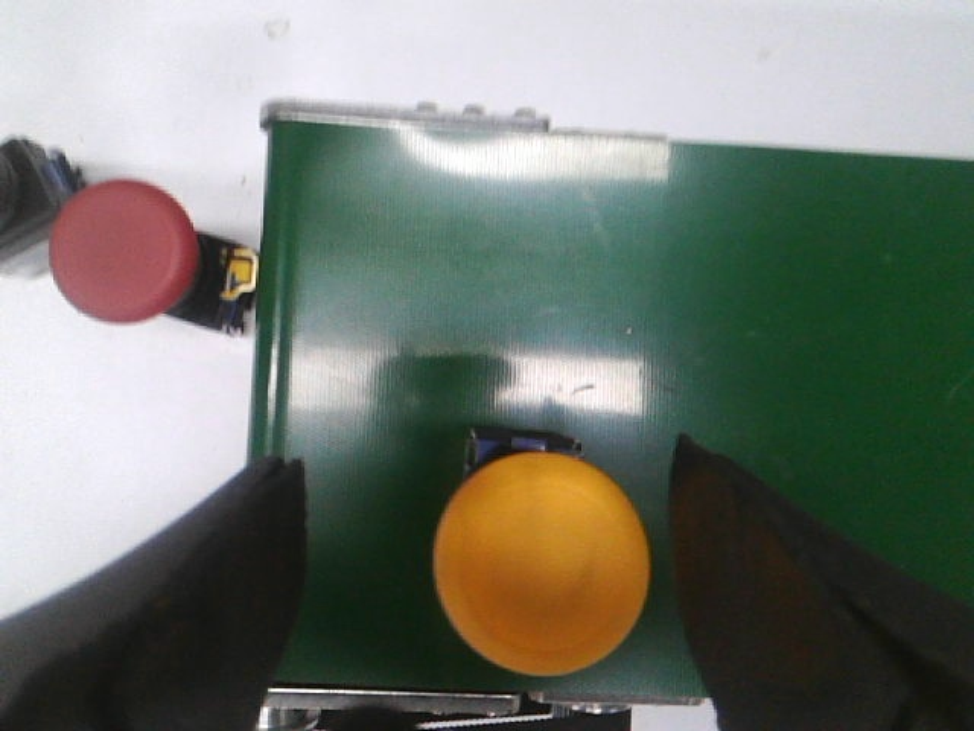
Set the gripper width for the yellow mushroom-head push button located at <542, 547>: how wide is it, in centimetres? Approximately 4.0 cm.
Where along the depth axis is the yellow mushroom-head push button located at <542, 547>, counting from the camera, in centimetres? Estimated at 13.5 cm.
